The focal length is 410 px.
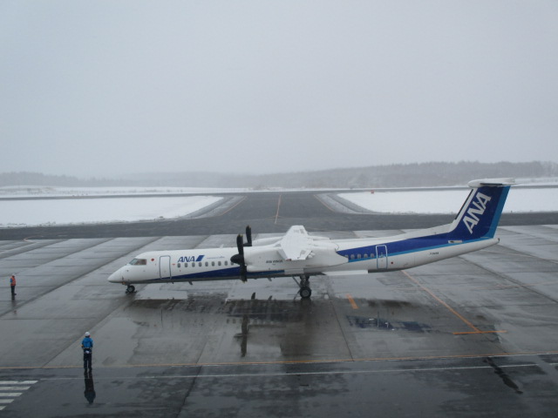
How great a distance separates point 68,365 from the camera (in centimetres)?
1620

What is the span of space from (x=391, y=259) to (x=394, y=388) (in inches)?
431

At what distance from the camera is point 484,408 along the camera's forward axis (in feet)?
40.7

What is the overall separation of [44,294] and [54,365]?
11.1m

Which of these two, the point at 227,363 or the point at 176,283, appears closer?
the point at 227,363

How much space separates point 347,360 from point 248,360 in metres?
3.86

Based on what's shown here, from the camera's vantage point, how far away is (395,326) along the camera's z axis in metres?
19.2

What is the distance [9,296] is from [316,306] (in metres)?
19.1

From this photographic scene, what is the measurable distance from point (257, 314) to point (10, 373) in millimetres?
10755

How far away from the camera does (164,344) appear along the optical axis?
17.9 m

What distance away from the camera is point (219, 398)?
1344cm

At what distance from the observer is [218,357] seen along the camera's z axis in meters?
16.5

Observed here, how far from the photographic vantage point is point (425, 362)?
15445 millimetres

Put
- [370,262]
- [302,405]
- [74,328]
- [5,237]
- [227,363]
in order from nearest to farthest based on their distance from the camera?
[302,405]
[227,363]
[74,328]
[370,262]
[5,237]

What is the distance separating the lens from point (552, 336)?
17.5 metres

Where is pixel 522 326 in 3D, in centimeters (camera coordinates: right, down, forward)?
(1110, 534, 1864)

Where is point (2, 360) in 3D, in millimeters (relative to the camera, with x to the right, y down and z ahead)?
(-11304, 6213, 16719)

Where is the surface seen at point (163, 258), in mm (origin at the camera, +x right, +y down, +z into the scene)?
(-7129, 3040, 25266)

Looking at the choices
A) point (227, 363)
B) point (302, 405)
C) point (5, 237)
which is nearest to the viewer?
point (302, 405)

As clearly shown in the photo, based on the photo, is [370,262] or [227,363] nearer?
[227,363]

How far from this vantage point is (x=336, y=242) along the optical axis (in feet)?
81.5

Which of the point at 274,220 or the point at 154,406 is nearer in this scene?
the point at 154,406

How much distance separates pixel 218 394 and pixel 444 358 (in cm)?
864
